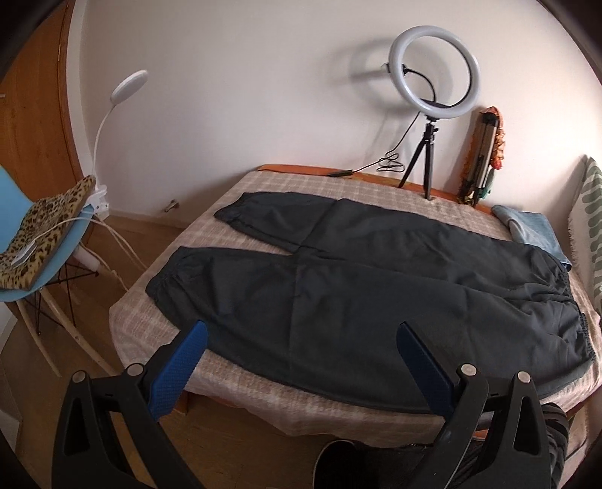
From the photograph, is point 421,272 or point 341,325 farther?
point 421,272

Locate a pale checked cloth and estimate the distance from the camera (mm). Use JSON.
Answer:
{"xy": [263, 395], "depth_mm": 200}

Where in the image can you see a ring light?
(435, 72)

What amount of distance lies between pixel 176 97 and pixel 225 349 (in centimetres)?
83.3

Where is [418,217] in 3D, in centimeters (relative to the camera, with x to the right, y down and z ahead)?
(24.2, -7.1, 42.1)

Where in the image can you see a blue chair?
(61, 252)

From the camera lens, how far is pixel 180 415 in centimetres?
45.1

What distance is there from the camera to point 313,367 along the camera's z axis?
21.4 cm

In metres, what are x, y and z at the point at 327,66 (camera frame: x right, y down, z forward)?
(0.077, -0.496, 0.464)

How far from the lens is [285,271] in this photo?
31.2 centimetres

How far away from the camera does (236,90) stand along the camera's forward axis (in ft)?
1.837

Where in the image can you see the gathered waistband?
(564, 286)

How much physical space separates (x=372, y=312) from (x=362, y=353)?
56mm

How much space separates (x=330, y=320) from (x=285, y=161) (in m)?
0.569

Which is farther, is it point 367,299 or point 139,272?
point 139,272

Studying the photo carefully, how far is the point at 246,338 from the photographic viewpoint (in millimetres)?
239

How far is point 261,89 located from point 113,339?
0.703 m

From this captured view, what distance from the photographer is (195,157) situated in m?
0.754

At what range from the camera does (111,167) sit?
892 millimetres

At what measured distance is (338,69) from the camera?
46.3cm

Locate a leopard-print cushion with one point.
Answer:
(45, 226)

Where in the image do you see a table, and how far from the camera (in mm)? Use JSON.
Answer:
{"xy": [158, 320], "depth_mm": 261}

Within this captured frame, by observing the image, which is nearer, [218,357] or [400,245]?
[218,357]
